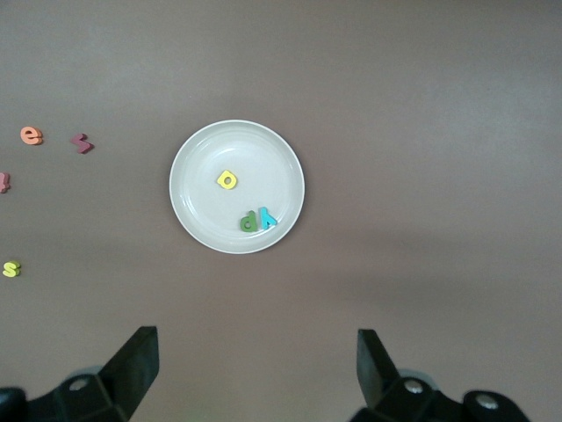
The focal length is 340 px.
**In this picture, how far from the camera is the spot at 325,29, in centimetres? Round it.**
Its depth is about 48 cm.

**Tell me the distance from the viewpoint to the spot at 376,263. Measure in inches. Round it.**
Roughly 22 in from the viewpoint.

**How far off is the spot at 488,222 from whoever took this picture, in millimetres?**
The camera is 540 mm from the spot at 488,222.

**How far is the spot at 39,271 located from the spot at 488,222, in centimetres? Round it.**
Looks like 73 cm.

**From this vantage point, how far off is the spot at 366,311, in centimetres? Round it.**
Close to 57 cm.

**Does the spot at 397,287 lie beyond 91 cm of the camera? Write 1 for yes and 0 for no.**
0

